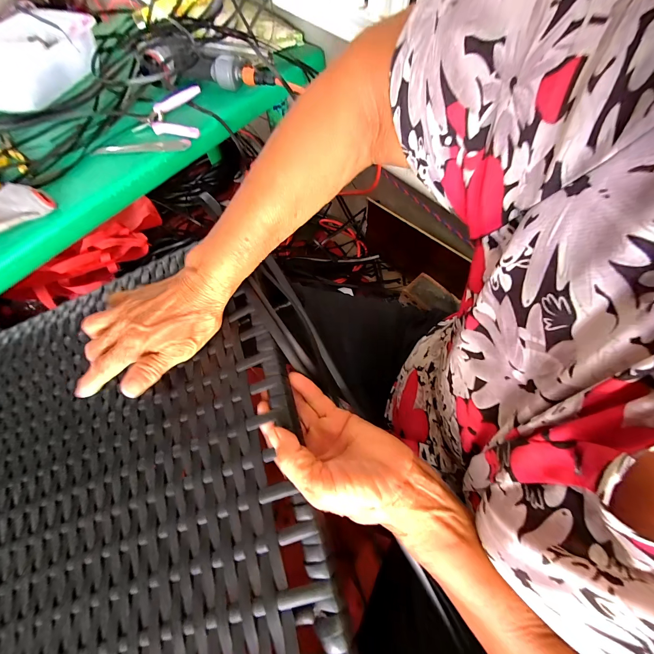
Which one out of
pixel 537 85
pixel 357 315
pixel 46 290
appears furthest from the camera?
pixel 46 290

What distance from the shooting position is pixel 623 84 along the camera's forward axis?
4.42 inches

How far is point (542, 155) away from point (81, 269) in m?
1.059

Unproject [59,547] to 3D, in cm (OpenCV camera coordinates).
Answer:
(-22.6, 18.7, 23.8)

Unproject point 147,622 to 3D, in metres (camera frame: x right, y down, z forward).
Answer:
(-0.127, 0.210, 0.200)

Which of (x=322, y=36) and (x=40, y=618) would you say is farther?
(x=322, y=36)

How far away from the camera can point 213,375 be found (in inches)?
10.15

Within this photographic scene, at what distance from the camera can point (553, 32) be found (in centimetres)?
12.1

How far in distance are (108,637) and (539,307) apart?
371 millimetres

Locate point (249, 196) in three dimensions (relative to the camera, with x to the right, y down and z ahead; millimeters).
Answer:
(-65, -109, 235)

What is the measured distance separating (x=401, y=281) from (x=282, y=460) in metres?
0.836

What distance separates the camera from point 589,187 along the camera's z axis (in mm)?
131

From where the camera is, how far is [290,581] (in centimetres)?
18.8

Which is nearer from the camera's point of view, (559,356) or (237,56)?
(559,356)

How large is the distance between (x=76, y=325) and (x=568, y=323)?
445 millimetres

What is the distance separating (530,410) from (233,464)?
0.216 meters

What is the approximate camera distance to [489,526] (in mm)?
190

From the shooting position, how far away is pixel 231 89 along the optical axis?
0.580 m

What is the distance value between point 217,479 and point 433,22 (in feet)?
1.093

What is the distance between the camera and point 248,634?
183mm

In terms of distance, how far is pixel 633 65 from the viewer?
10.8cm

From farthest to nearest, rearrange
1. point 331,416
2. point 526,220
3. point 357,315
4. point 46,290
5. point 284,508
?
point 46,290
point 357,315
point 331,416
point 284,508
point 526,220

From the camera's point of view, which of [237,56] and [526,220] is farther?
[237,56]
